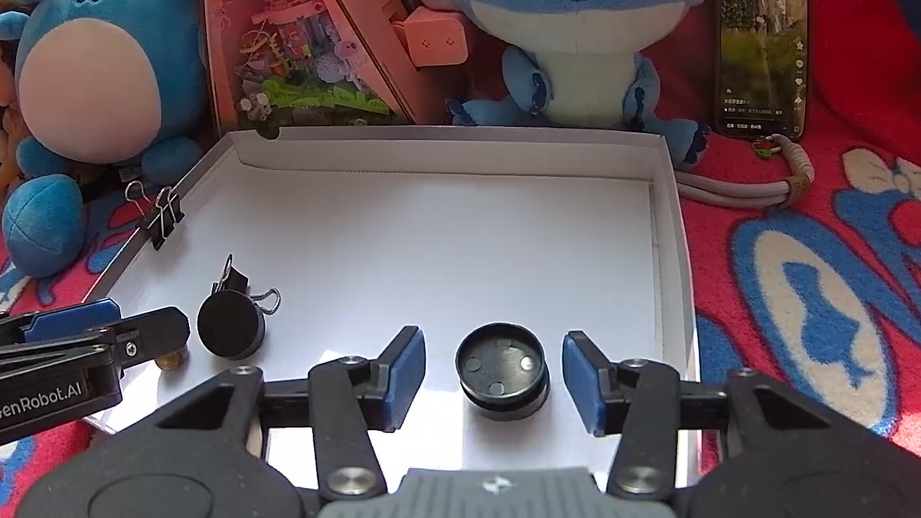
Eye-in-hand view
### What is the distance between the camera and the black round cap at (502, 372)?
~0.182 m

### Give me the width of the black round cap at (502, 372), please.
~0.034 m

